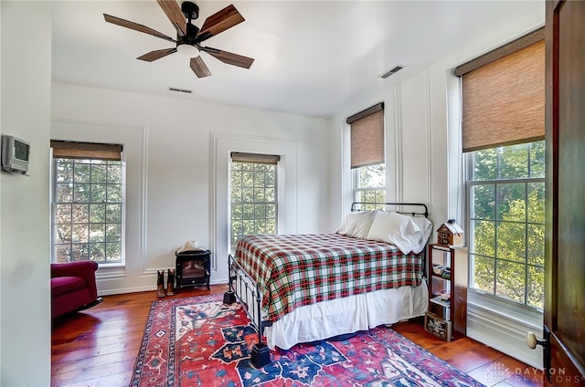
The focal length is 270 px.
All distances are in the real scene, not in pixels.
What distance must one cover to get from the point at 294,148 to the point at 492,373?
3757 mm

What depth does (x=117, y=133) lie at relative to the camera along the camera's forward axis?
3.71 meters

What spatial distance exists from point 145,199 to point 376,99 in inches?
139

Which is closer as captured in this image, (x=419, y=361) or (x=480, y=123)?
(x=419, y=361)

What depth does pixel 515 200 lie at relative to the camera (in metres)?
2.38

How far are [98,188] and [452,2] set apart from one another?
14.5 ft

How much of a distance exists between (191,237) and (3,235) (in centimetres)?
317

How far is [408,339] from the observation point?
98.7 inches

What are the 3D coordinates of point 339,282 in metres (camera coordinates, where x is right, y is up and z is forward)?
(0.42, -0.80, 2.46)

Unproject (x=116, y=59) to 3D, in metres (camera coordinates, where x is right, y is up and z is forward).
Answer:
(-1.86, 1.41, 2.88)

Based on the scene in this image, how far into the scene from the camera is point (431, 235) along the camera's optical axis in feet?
9.80

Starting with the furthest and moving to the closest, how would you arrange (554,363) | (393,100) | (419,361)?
(393,100) > (419,361) > (554,363)

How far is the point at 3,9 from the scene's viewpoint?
0.96 metres

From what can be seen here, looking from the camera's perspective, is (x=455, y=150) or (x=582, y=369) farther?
(x=455, y=150)

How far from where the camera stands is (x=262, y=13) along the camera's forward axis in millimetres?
2143

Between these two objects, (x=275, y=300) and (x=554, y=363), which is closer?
(x=554, y=363)

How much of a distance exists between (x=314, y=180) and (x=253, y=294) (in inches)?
115

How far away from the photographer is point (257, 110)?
449 cm

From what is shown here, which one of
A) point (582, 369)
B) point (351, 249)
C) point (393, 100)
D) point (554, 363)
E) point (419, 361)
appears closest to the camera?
point (582, 369)

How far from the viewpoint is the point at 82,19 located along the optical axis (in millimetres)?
2211

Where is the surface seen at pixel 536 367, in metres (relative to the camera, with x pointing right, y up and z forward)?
(1.86, -1.33, 2.08)

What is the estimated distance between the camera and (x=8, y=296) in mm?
1008

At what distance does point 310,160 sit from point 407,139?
74.9 inches
